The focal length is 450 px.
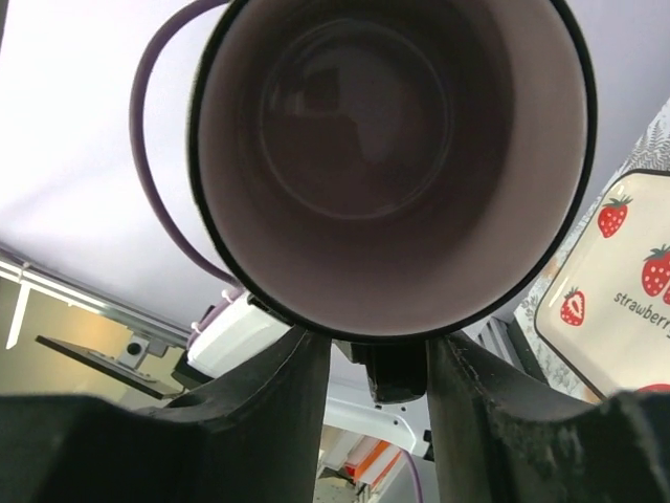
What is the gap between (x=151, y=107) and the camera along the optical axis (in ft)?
2.369

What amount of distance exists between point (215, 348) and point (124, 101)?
467 mm

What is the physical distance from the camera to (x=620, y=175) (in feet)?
2.065

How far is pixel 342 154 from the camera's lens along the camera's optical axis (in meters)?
0.149

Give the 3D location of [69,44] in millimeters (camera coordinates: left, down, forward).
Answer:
(390, -306, 707)

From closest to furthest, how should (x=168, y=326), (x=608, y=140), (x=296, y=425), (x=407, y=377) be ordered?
(x=296, y=425), (x=407, y=377), (x=608, y=140), (x=168, y=326)

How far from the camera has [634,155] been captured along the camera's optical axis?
61.5cm

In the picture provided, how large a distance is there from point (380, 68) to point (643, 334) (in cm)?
47.5

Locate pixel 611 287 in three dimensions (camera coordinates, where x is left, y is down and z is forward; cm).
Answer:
(-35.0, 4.6, 53.9)

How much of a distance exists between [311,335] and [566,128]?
0.255 ft

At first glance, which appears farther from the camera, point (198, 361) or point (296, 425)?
point (198, 361)

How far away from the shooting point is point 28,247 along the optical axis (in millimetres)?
847

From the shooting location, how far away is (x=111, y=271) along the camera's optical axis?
2.785 ft

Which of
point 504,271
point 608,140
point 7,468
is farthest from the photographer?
point 608,140

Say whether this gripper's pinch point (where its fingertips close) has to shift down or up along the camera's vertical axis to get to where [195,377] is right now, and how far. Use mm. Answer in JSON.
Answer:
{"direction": "down", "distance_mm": 115}

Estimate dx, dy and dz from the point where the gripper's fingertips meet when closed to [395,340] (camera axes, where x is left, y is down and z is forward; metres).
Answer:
(-0.001, 0.001, -0.043)

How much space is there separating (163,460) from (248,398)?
0.106 feet

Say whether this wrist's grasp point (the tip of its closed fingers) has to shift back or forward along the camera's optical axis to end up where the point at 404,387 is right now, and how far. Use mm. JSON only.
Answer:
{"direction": "back", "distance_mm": 18}

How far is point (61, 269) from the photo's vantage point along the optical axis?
85.8 centimetres

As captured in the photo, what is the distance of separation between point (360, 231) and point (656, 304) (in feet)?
1.532

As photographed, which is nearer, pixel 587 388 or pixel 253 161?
pixel 253 161

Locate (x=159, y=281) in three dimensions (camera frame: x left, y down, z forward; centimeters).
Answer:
(31.3, 5.4, 84.7)

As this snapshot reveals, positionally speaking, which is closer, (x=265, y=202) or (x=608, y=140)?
(x=265, y=202)

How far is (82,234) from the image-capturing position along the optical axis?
82.5cm

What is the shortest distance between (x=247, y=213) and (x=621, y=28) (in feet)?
2.435

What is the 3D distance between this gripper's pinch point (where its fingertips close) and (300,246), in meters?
0.037

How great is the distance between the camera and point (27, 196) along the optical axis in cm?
80.9
